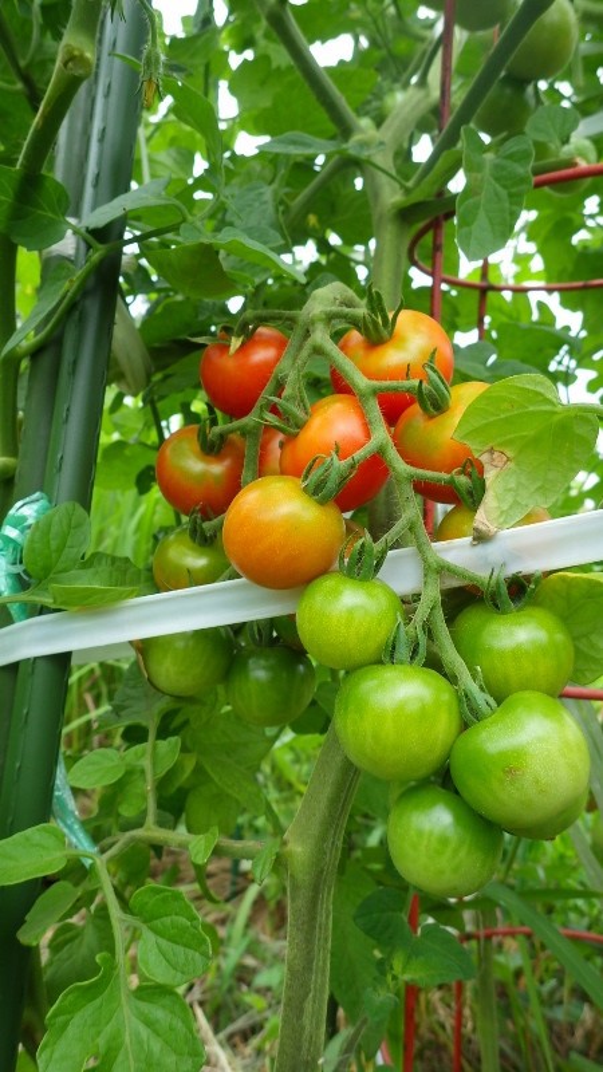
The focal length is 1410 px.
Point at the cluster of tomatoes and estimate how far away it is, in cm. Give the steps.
Location: (369, 613)
Endpoints: (208, 347), (501, 850)
Span in pixels = √((501 − 208)² + (850 − 347)²) = 582 px
True span ≈ 14.3 cm
Distance = focal length × true span ÷ span in pixels = 1410 × 14.3 ÷ 582 = 34.6 cm
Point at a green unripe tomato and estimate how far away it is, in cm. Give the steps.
Location: (524, 767)
Endpoints: (501, 704), (550, 836)
Span in pixels = √((550 − 501)² + (836 − 704)²) = 141 px
True span ≈ 3.2 cm
Distance = focal length × true span ÷ span in pixels = 1410 × 3.2 ÷ 141 = 32.0 cm
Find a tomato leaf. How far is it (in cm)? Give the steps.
Location: (491, 193)
Endpoints: (476, 259), (511, 138)
Span in pixels = √((511 − 476)² + (259 − 138)²) = 126 px
True span ≈ 3.7 cm
Distance = focal length × true span ÷ span in pixels = 1410 × 3.7 ÷ 126 = 41.4 cm
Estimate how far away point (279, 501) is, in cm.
35.4
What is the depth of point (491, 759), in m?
0.323
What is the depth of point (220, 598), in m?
0.394
